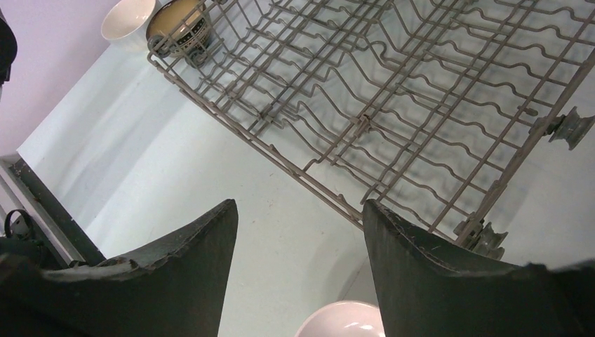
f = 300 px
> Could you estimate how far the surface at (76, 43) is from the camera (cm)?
about 62.4 cm
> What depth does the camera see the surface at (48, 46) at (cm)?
about 59.2 cm
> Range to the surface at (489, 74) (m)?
about 0.341 m
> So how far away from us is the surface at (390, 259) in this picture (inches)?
about 4.0 in
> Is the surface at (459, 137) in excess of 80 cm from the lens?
no
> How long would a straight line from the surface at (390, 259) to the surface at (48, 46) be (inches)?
about 30.4 in
